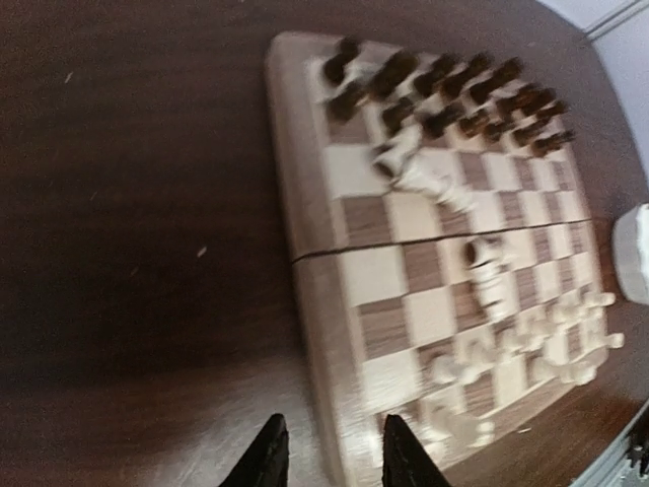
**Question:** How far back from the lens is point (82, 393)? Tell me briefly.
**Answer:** It's about 13.7 centimetres away.

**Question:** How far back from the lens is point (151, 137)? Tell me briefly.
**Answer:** It's about 17.3 centimetres away.

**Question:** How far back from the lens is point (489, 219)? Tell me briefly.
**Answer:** It's about 21.6 centimetres away.

